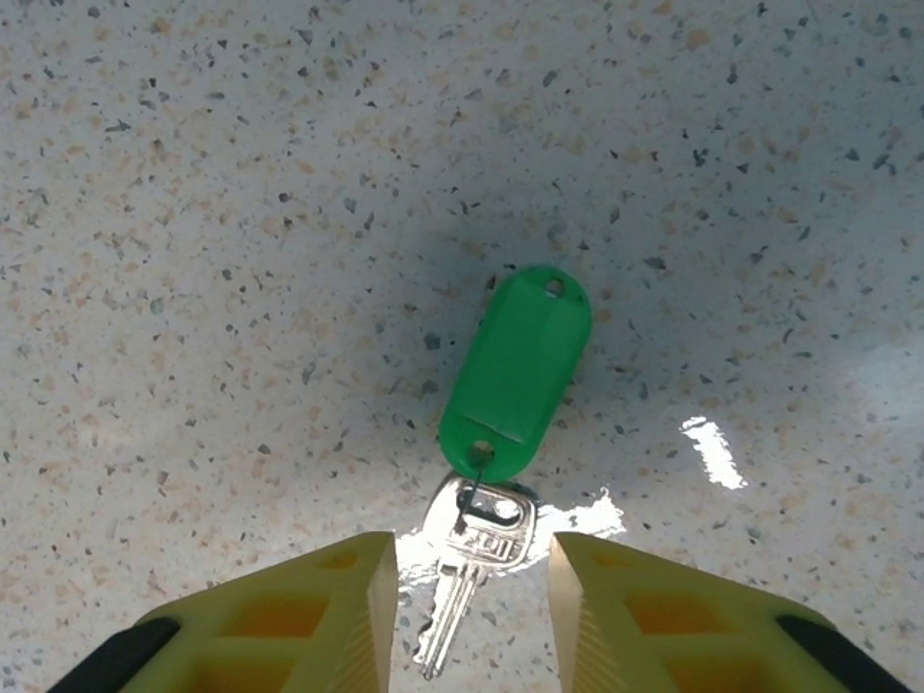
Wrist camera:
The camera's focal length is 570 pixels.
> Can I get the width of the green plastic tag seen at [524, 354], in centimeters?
2.2
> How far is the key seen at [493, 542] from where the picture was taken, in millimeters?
127
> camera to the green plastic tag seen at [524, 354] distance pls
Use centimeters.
11.8
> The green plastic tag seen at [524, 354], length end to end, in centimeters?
4.8
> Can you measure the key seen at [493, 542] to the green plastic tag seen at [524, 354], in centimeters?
4.4
